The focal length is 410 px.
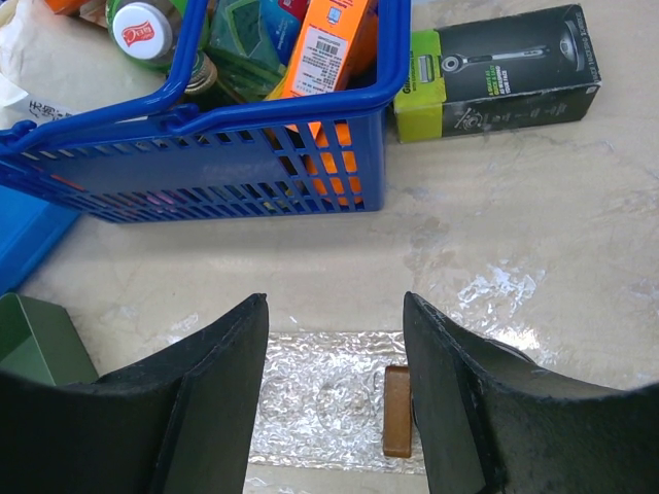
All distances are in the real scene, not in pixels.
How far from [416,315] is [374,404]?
0.26m

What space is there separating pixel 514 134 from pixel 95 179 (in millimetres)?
397

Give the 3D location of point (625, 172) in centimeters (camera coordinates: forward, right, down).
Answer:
(37.4, 26.9, -7.6)

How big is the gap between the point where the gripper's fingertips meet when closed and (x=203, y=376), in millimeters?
76

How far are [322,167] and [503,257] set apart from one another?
7.45 inches

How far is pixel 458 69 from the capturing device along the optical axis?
38.7 cm

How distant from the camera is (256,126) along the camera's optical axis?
23.1 cm

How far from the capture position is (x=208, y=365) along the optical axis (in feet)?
0.27

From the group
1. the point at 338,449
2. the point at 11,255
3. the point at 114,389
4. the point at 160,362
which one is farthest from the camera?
the point at 11,255

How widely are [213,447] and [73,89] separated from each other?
0.29 metres

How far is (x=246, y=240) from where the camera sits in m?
0.44

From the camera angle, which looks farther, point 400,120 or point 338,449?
point 400,120

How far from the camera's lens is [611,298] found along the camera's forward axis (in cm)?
34.3

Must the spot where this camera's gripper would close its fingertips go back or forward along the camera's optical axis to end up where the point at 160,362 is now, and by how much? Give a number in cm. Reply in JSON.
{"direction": "back", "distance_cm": 6.7}

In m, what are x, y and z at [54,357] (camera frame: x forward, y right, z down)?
(0.387, -0.274, 0.101)

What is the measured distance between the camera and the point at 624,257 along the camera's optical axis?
351 mm

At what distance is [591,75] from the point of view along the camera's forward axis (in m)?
0.35

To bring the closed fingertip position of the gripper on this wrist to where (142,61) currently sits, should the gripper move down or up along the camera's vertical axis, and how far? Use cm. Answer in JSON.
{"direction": "up", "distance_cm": 13.9}

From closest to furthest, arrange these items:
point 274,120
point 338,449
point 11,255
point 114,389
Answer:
point 114,389, point 274,120, point 338,449, point 11,255

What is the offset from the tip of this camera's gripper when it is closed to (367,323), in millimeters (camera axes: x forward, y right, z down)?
(232, 29, 48)

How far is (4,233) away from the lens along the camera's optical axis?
1.693ft

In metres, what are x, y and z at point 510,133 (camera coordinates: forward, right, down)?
(0.411, 0.176, -0.123)

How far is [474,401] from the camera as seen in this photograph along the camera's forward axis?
0.07 meters

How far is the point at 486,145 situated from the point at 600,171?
4.22 inches

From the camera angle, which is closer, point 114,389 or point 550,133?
point 114,389

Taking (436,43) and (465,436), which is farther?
(436,43)

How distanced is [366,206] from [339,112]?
17.8cm
